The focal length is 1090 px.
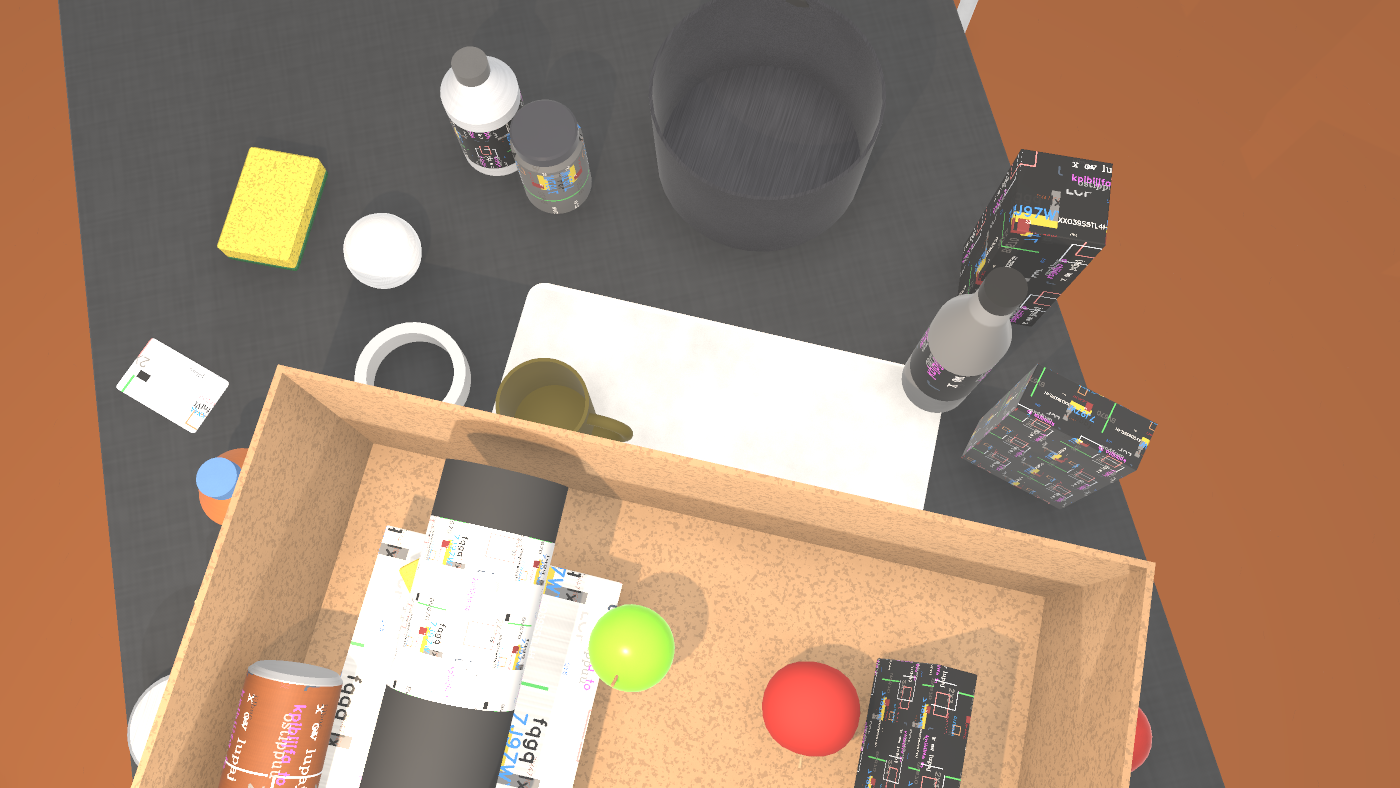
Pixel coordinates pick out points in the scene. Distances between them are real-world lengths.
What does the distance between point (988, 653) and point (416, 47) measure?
0.770m

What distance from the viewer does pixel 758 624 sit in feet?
2.996

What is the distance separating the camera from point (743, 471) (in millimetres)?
727

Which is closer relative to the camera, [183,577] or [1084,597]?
[1084,597]

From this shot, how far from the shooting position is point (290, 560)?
0.829 metres

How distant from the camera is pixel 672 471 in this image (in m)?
0.764

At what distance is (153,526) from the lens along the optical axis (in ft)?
3.074

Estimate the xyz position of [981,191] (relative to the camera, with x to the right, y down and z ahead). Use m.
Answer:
(0.263, -0.189, 1.022)

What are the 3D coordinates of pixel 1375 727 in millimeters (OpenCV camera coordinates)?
(1036, 512, 1677)

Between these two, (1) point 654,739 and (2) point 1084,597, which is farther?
(1) point 654,739

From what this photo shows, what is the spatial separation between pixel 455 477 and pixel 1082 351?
4.497 ft

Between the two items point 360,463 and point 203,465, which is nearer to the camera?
point 203,465

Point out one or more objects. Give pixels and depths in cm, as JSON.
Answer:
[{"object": "sponge", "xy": [273, 209], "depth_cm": 98.5}, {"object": "mug", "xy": [555, 400], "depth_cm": 96.3}]

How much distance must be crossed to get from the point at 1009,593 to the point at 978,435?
0.136 m

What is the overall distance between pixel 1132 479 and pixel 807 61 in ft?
3.492

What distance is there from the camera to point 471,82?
2.962 feet

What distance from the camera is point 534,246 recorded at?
1.006 m

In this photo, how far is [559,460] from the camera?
82.5 cm
